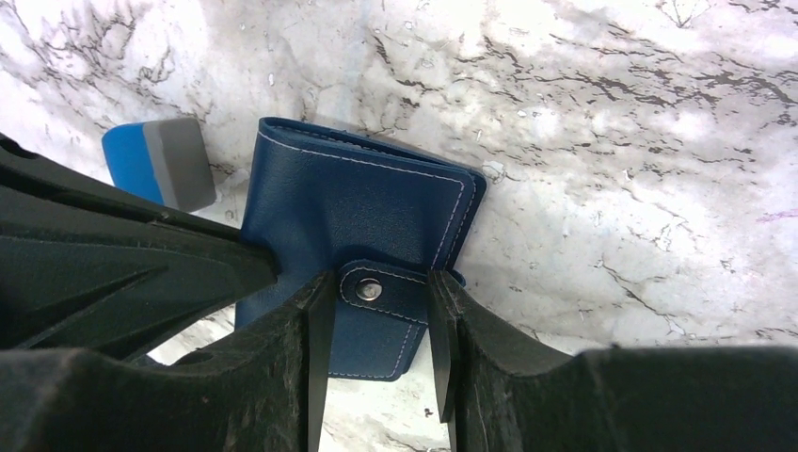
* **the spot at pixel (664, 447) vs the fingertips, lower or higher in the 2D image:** lower
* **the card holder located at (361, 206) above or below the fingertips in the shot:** above
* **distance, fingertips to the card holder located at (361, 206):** 3cm
